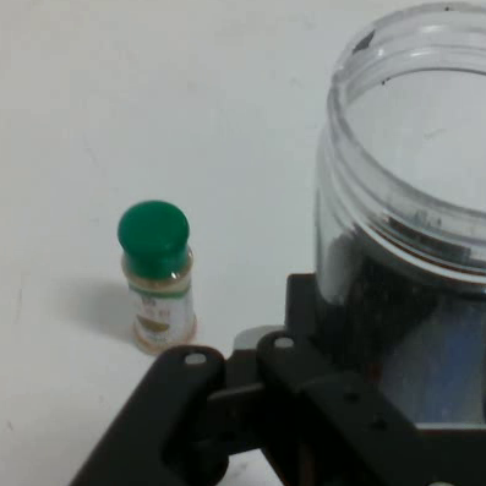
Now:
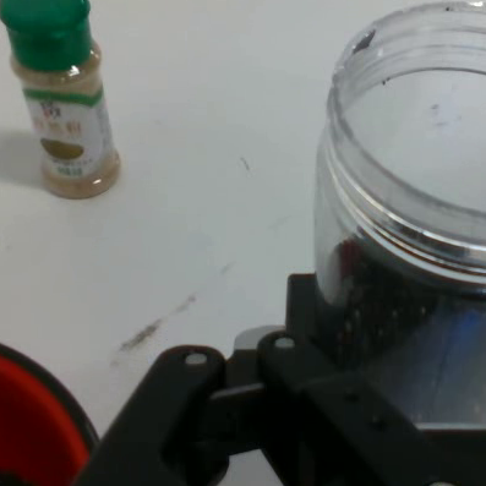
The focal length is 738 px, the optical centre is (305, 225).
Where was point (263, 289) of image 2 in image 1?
hidden
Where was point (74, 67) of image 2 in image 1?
[172, 274]
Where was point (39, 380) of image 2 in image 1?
out of view
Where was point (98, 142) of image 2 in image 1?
[181, 321]
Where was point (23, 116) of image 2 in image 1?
[121, 268]
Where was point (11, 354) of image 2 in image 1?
out of view
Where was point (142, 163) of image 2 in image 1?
[214, 325]
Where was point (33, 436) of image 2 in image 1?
out of view
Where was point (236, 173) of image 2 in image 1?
hidden
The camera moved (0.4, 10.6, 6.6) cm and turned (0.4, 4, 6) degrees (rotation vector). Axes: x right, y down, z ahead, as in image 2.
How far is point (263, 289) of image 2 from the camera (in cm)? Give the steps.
Match in image 1: hidden, so can't triangulate
Estimated depth ~ 34.0 cm
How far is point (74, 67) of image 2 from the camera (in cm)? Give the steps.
Match in image 1: (172, 274)
Lens distortion: small
Corrected for the turn = (172, 274) rotated by (-0.4, -4, -6) degrees = (124, 297)
Parallax in y = 297 - 67 = 230 px
Pixels from centre = 297 - 225 = 72 px
Depth = (focal length * move down - pixels from centre * move ahead) / parallax = (738 * 10.6 - 72 * 6.6) / 230 = (7822.8 - 475.2) / 230 = 7347.6 / 230 = 31.9 cm
